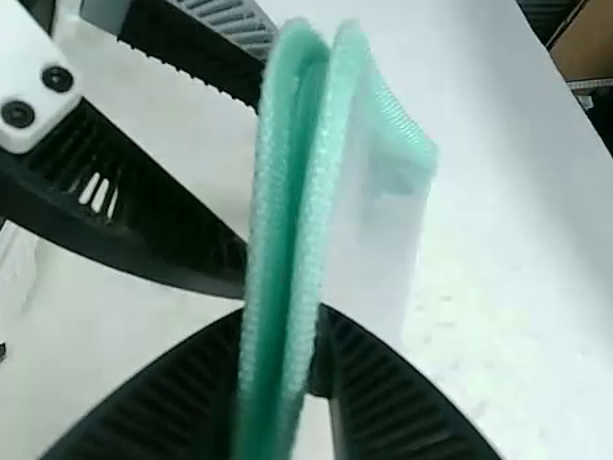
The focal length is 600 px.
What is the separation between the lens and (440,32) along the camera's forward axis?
0.51m

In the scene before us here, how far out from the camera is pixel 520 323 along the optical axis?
422mm

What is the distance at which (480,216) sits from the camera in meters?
0.45

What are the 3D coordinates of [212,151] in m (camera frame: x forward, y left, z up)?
(0.386, 0.060, 0.051)

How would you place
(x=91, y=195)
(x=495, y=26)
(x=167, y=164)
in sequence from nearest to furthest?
(x=91, y=195) → (x=167, y=164) → (x=495, y=26)

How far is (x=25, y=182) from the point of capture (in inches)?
4.32

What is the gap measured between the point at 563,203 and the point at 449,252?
0.415 feet

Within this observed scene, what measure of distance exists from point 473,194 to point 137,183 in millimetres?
368

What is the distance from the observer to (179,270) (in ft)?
0.41

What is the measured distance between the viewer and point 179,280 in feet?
0.42

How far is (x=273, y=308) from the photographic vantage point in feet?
0.37

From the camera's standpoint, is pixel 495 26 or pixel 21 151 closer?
pixel 21 151

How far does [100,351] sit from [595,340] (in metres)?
0.34

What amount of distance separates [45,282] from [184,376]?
0.800ft

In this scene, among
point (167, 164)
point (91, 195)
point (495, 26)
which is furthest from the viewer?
point (495, 26)

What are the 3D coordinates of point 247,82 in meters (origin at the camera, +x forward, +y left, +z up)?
(0.150, 0.015, 0.037)

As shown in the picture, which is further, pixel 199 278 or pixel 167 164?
pixel 167 164

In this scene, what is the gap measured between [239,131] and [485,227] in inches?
7.64

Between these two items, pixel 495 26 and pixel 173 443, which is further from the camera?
pixel 495 26

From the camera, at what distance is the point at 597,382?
0.43 metres

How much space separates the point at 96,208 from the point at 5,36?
0.114ft

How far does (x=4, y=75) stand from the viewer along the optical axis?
0.11 m

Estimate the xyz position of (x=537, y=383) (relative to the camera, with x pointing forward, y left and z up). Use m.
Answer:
(0.408, -0.156, -0.104)
